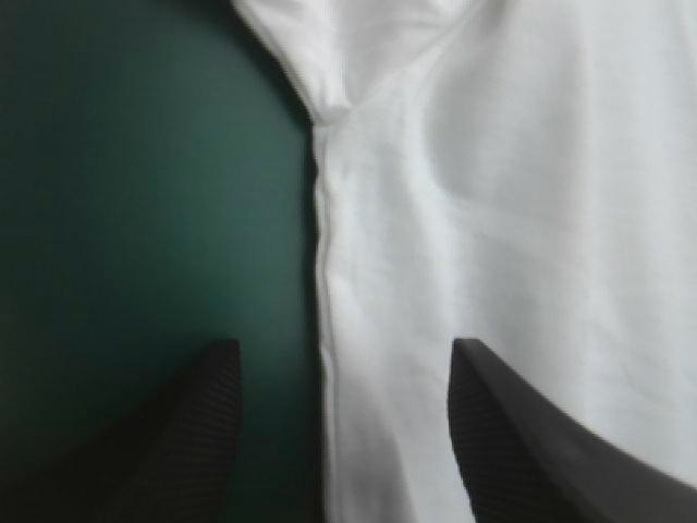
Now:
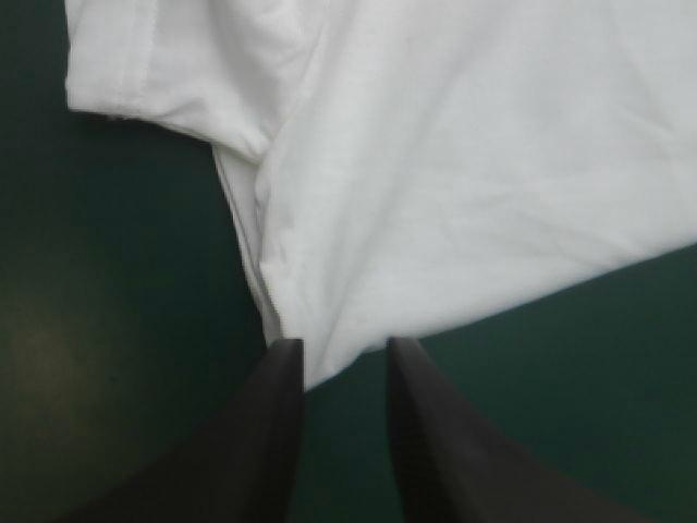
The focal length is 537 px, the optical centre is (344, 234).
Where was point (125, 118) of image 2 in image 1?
out of view
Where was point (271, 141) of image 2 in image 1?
moved
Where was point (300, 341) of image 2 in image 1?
on the gripper
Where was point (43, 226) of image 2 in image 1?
out of view
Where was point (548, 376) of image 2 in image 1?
out of view
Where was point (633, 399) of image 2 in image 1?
out of view
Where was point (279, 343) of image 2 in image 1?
on the gripper
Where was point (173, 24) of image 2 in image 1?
out of view
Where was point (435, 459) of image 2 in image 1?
on the gripper
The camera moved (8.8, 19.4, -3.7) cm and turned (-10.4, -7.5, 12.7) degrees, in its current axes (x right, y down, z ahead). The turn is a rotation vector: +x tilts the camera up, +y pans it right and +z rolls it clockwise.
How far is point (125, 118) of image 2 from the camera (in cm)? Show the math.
Same point in image 1: out of view, so can't triangulate
Depth ≈ 16.7 cm
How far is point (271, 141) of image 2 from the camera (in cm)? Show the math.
Same point in image 1: it moved, so can't triangulate
Depth ≈ 16.5 cm
